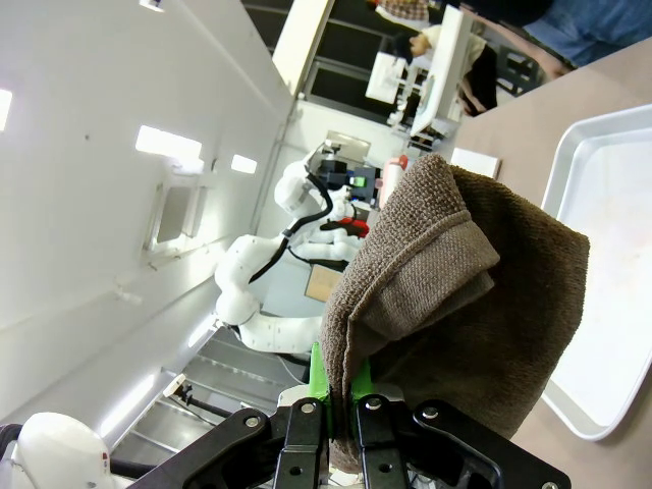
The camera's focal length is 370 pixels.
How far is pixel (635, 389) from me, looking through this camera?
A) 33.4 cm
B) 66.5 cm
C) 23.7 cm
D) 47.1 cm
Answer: C
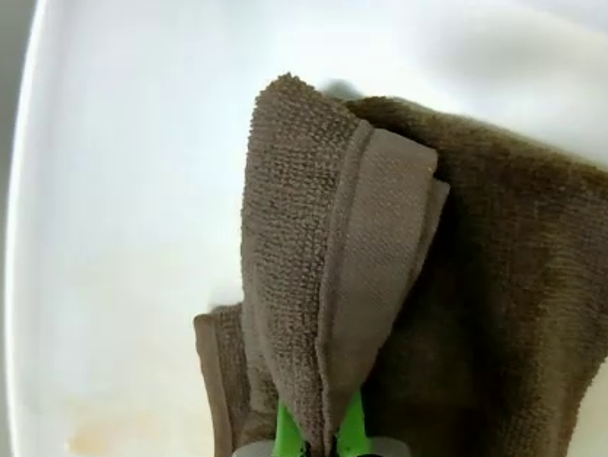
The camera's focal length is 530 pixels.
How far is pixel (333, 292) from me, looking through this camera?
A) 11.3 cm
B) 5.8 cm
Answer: A
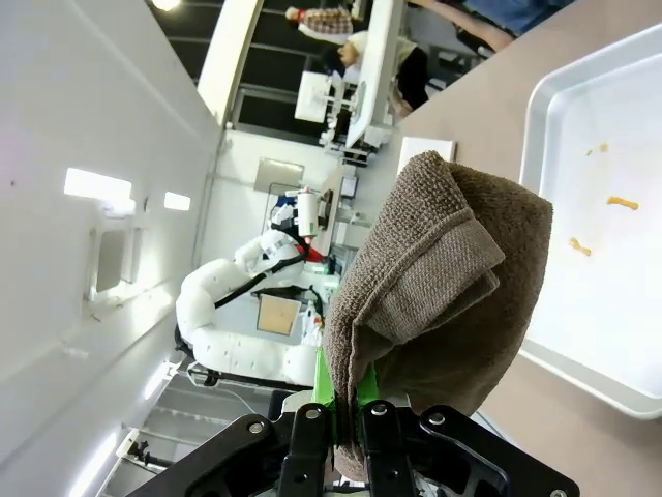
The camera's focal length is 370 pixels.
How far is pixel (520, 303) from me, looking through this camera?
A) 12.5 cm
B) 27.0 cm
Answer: A
